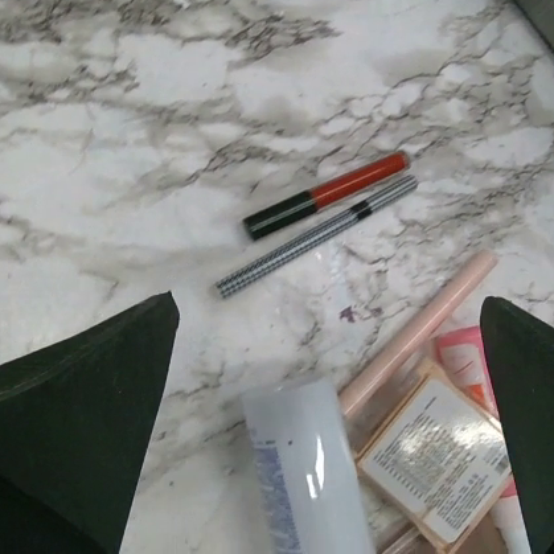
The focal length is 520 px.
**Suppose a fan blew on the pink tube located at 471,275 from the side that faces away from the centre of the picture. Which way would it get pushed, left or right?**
left

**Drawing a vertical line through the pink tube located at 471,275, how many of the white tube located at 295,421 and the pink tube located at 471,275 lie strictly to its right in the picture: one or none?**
none

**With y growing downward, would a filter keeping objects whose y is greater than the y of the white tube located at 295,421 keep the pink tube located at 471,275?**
no

